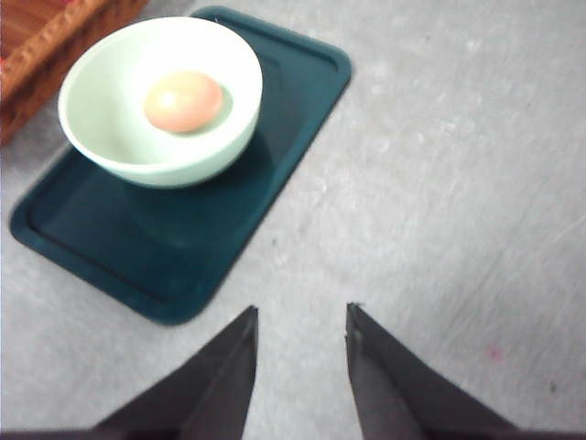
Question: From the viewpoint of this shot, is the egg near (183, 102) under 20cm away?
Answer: No.

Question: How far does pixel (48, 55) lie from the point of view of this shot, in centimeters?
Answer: 30.5

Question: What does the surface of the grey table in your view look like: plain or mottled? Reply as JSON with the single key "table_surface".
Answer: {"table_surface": "mottled"}

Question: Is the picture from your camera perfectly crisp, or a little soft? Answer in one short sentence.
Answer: The picture is a little soft rather than perfectly crisp.

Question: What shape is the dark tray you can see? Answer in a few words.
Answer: Rectangular with rounded corners

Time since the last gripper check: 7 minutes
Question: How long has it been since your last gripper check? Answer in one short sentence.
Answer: It has been 7 minutes since the last gripper check.

